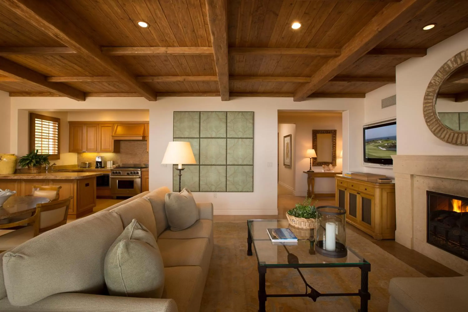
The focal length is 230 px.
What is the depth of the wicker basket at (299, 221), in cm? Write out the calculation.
Edges: (287, 218), (316, 224)
Physical size: about 29.4 cm
Apparent size = sqrt((316 - 287)^2 + (224 - 218)^2) = 30 px
Depth = focal length * physical size / apparent size = 230 * 29.4 / 30 = 225.4 cm
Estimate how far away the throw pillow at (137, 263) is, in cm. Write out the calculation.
Edges: (134, 218), (134, 296)
Physical size: about 37.4 cm
Apparent size = 296 - 218 = 78 px
Depth = focal length * physical size / apparent size = 230 * 37.4 / 78 = 110.3 cm
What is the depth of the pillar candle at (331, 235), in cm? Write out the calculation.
Edges: (331, 222), (330, 251)
Physical size: about 22.9 cm
Apparent size = sqrt((331 - 330)^2 + (251 - 222)^2) = 29 px
Depth = focal length * physical size / apparent size = 230 * 22.9 / 29 = 181.6 cm
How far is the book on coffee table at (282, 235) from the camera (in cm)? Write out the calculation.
Edges: (268, 235), (295, 235)
Physical size: about 25.0 cm
Apparent size = 295 - 268 = 27 px
Depth = focal length * physical size / apparent size = 230 * 25.0 / 27 = 213.0 cm
